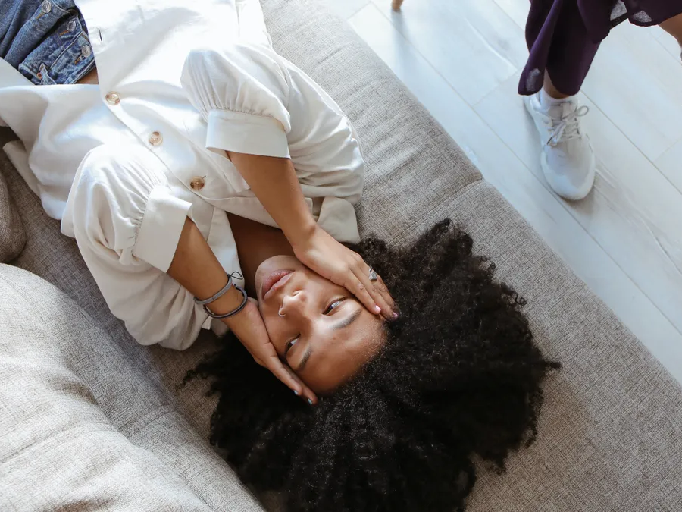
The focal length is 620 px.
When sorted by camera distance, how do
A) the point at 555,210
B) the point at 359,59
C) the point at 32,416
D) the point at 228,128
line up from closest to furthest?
1. the point at 32,416
2. the point at 228,128
3. the point at 359,59
4. the point at 555,210

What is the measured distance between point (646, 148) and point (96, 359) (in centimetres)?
138

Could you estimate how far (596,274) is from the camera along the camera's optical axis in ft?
4.99

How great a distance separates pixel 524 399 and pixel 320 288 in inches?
14.9

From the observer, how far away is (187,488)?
942 mm

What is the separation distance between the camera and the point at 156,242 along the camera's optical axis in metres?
1.05

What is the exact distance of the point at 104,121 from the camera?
46.7 inches

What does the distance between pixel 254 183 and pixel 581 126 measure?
0.97m

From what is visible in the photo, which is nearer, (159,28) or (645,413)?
(645,413)

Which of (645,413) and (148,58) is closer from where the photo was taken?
(645,413)

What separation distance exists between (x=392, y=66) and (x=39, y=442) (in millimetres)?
1276

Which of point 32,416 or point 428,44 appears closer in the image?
point 32,416

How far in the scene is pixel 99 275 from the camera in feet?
3.52

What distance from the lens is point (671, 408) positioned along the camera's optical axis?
1007 mm

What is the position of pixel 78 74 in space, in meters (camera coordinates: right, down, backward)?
(-0.50, -0.35, -1.22)

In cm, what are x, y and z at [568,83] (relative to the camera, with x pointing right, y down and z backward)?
(48, -36, -130)

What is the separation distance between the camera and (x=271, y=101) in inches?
40.3

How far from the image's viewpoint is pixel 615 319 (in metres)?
1.09

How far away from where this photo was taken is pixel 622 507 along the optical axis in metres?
0.96

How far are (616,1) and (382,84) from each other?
18.3 inches

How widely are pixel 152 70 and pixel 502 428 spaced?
0.90m

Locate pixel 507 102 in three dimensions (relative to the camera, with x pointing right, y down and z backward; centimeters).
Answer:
(45, -41, -166)

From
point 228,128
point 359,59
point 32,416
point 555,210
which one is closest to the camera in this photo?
point 32,416
